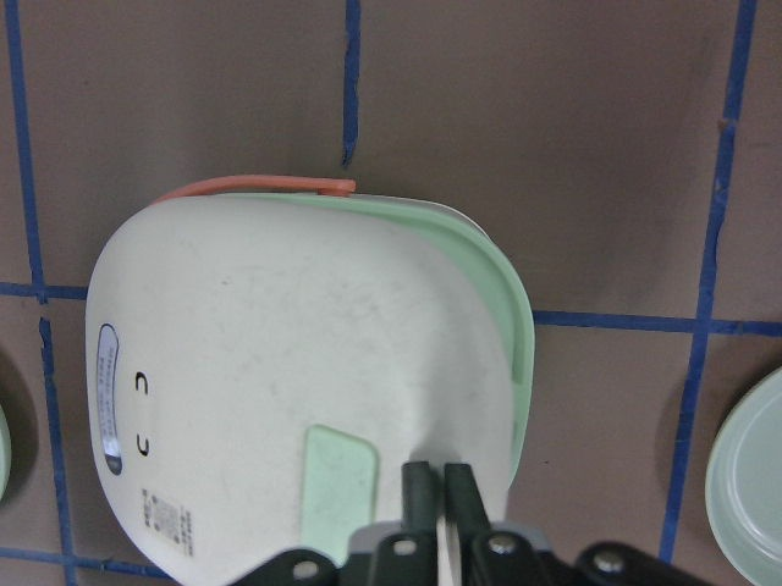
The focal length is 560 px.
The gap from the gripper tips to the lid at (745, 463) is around 37.2 centimeters.
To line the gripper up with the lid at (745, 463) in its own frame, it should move 25.3 centimeters right and 9.5 centimeters down.
